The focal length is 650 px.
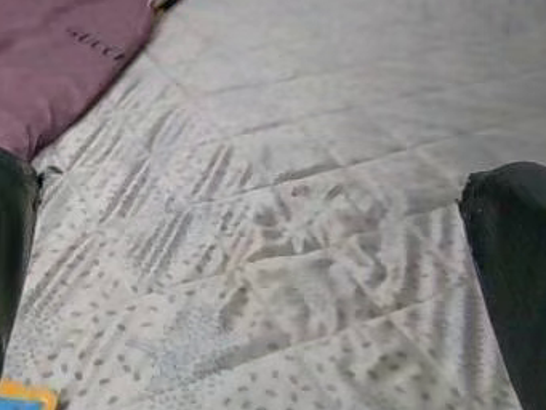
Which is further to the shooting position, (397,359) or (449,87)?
(449,87)

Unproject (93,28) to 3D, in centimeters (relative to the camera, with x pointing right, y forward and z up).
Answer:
(-25.1, 87.9, 24.8)

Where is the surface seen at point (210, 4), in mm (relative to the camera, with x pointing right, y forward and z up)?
(-101, 1039, 328)

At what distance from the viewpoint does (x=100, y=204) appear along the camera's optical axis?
652 millimetres

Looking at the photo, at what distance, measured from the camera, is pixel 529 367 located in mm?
91

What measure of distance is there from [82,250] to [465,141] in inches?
18.92

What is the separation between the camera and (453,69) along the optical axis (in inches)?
37.78

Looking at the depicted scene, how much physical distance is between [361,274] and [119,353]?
235mm

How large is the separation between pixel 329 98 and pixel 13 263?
0.791 metres

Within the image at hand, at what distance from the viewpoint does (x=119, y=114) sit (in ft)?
2.539

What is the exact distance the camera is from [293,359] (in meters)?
0.545

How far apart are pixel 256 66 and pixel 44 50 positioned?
0.948 feet

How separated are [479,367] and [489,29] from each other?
68.4cm

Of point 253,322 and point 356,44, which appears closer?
point 253,322

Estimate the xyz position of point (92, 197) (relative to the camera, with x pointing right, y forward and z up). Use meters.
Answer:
(-0.186, 0.657, 0.007)

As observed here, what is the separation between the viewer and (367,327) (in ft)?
1.904

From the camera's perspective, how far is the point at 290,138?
0.777 meters

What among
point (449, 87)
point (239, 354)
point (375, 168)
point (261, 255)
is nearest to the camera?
point (239, 354)

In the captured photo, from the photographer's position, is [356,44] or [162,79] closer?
[162,79]

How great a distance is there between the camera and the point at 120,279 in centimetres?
58.2

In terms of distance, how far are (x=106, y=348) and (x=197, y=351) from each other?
74 mm

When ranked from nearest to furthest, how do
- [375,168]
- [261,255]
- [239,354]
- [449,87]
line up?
[239,354] → [261,255] → [375,168] → [449,87]

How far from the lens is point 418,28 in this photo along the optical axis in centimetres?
105.2
